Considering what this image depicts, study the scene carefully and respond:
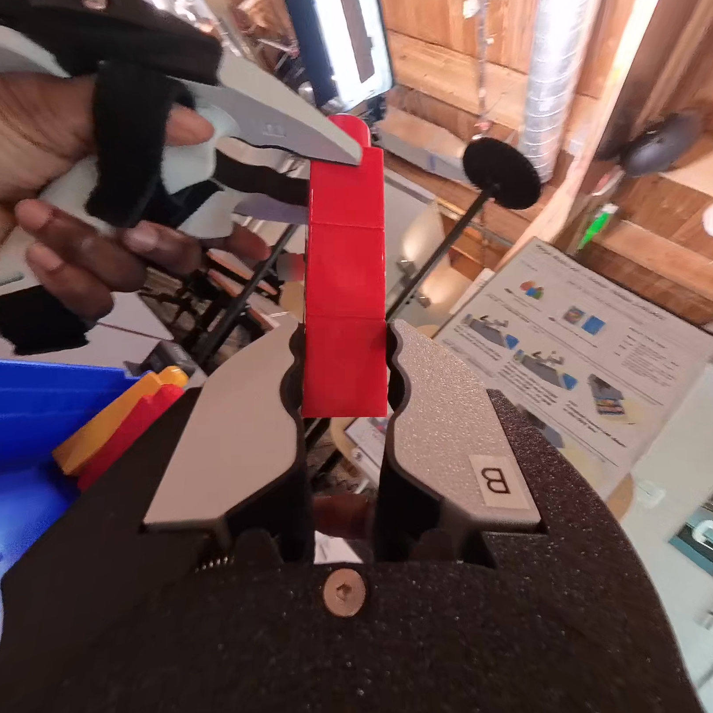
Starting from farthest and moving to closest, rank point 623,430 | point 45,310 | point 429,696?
1. point 623,430
2. point 45,310
3. point 429,696

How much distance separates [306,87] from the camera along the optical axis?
3.929m

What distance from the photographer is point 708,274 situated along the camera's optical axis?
332.9 centimetres

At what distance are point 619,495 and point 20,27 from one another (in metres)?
0.585

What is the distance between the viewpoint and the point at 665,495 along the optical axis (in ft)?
12.268

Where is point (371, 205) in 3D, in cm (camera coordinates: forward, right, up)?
(14.1, 0.6, 6.1)

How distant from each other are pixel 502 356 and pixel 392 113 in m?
3.922

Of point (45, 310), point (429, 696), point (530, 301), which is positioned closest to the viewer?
point (429, 696)

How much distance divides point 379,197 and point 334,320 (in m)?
0.054

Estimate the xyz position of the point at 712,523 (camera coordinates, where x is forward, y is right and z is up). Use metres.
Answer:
(3.588, 3.475, -1.616)

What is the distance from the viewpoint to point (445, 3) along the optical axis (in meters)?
2.830

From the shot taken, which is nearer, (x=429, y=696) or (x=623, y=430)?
(x=429, y=696)

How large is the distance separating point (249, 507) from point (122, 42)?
0.143 m

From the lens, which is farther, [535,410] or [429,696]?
[535,410]

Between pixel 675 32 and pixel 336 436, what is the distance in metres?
2.291

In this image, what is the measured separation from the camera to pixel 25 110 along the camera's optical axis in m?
0.108

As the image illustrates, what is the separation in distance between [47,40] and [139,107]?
3.4 cm

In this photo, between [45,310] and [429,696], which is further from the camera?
[45,310]

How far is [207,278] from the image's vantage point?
2326 millimetres

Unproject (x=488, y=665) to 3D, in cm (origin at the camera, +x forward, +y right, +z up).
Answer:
(4.5, 1.6, -3.8)

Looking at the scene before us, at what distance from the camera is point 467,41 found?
118.27 inches

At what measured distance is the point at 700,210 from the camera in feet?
9.766

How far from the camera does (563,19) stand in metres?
1.603
